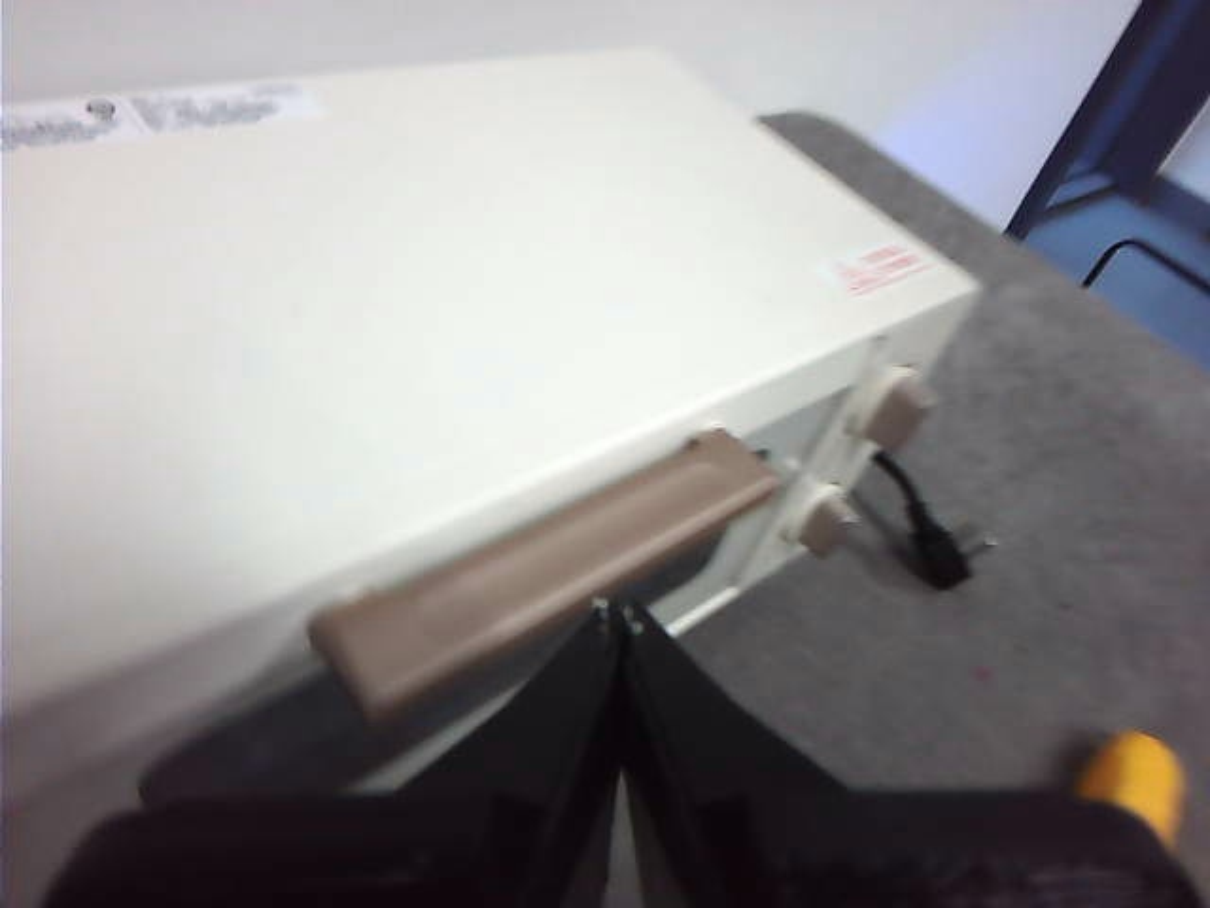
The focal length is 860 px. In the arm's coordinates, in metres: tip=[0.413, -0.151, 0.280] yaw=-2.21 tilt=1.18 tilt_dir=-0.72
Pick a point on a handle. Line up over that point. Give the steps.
Handle: at (547, 562)
Spot straight below the gripper: (566, 834)
Offset right in the image ~ -0.007 m
Offset up in the image ~ 0.070 m
Image right, in the arm's axes = (cos(yaw), sin(yaw)) = (cos(-2.21), sin(-2.21)) = (-0.597, -0.803)
Image up, in the arm's axes = (-sin(yaw), cos(yaw)) = (0.803, -0.597)
Move = offset right * image right + offset up * image up = -0.007 * (-0.597, -0.803) + 0.070 * (0.803, -0.597) = (0.060, -0.036) m
Target = tip + move = (0.413, -0.151) + (0.060, -0.036) = (0.473, -0.187) m
Length of the move = sqrt(0.060**2 + (-0.036)**2) = 0.070 m
Lined up to begin with (within 0.02 m)? 0.070 >= 0.02, so no
